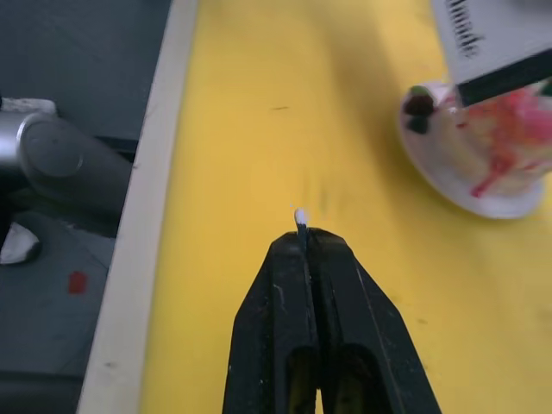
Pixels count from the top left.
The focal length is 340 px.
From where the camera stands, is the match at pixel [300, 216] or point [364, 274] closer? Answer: Point [364, 274]
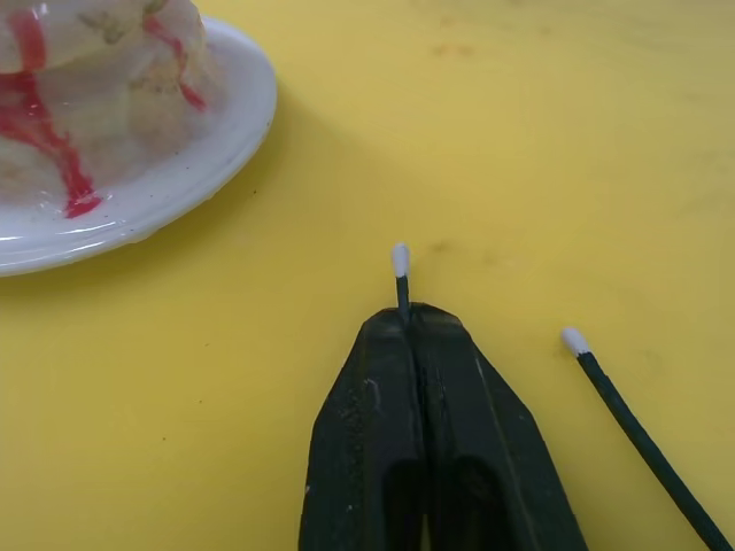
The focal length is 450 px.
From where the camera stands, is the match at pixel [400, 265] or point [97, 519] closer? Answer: Point [97, 519]
